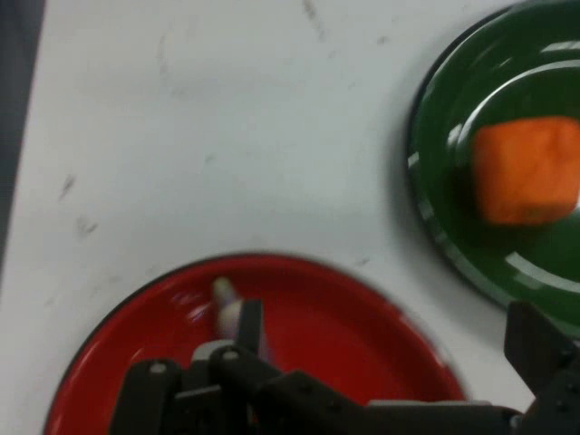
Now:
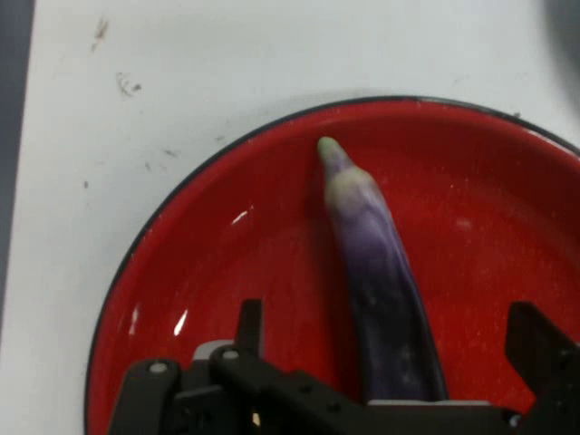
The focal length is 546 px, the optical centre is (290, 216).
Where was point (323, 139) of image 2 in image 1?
[219, 278]
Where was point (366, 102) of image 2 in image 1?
[248, 257]
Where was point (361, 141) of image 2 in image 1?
[246, 283]
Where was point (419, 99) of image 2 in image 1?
[284, 256]
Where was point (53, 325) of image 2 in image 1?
[16, 414]
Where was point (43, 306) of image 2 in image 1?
[9, 399]
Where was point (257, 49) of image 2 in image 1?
[184, 203]
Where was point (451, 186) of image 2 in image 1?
[312, 317]
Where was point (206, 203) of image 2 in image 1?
[130, 327]
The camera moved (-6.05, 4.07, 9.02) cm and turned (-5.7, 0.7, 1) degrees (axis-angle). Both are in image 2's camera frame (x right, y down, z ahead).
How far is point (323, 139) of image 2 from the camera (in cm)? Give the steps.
Same point in image 1: (219, 278)
Lens distortion: small
Without the rotation = (219, 278) rotated by (5.7, -0.7, -1) degrees = (213, 225)
Disparity in x = 213 − 323 = -110 px
Pixels from centre = 213 − 290 = -77 px
Depth = (focal length × move right − pixels from centre × move ahead) / disparity = (546 × (-6.05) − (-77) × 9.02) / (-110) = (-3303.3 − (-694.54)) / (-110) = -2608.76 / (-110) = 23.7 cm
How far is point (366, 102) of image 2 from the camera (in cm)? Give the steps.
Same point in image 1: (248, 257)
Lens distortion: small
Without the rotation = (248, 257) rotated by (5.7, -0.7, -1) degrees = (242, 203)
Disparity in x = 242 − 366 = -124 px
Pixels from centre = 242 − 290 = -48 px
Depth = (focal length × move right − pixels from centre × move ahead) / disparity = (546 × (-6.05) − (-48) × 9.02) / (-124) = (-3303.3 − (-432.96)) / (-124) = -2870.34 / (-124) = 23.1 cm
